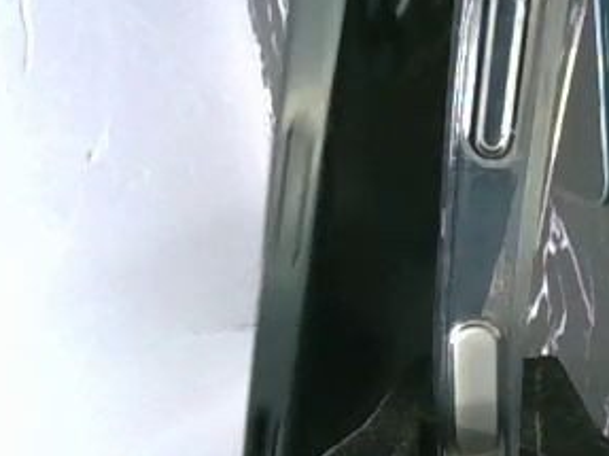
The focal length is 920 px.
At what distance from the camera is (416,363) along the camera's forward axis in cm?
13.5

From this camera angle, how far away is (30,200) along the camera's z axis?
711 mm

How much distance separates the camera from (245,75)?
72.7cm

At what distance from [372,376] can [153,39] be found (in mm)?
605

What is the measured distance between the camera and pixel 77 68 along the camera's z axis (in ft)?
2.30

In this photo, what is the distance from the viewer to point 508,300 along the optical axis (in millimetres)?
108

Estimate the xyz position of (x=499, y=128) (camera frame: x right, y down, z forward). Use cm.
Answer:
(2.1, -1.1, 9.9)

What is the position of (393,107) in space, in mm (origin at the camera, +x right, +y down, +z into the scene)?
(12, -15, 119)

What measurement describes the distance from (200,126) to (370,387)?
1.990ft

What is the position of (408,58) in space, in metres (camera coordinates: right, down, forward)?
(0.013, -0.021, 0.116)

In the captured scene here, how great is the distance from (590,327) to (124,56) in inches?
19.11

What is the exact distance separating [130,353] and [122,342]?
11 mm

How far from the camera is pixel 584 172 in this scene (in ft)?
0.90

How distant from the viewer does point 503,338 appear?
0.11 metres

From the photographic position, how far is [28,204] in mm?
711

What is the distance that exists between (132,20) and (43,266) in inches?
7.36

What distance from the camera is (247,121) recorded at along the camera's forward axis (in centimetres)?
73.5
